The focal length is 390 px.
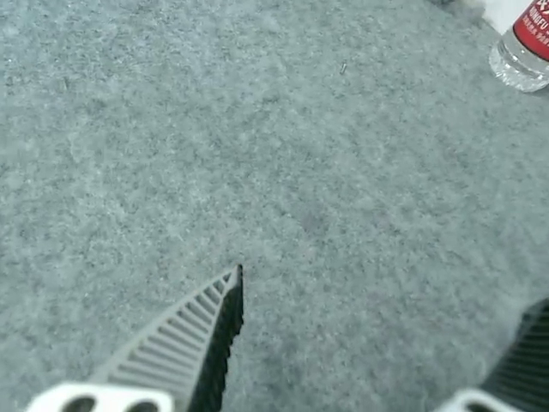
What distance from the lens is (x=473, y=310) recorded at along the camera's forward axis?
0.600 ft

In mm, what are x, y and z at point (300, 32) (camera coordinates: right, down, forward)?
(20, -97, 224)

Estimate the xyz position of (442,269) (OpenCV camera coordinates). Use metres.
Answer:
(0.083, 0.032, 0.185)

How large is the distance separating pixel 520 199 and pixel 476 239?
4.7 cm

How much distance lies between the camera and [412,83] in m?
0.236

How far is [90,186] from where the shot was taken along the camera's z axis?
0.516ft

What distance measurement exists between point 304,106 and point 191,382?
156 mm

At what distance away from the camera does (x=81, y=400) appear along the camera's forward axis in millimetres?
71

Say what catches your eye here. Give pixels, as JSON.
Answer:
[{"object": "bottle", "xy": [524, 44]}]

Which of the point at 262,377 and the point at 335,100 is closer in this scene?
the point at 262,377

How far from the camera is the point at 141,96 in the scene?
0.179 m

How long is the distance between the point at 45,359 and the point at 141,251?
47 mm

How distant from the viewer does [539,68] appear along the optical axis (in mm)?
253

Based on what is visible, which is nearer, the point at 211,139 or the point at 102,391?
the point at 102,391

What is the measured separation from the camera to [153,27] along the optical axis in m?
0.193

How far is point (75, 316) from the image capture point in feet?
0.451

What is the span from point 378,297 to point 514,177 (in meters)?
0.125
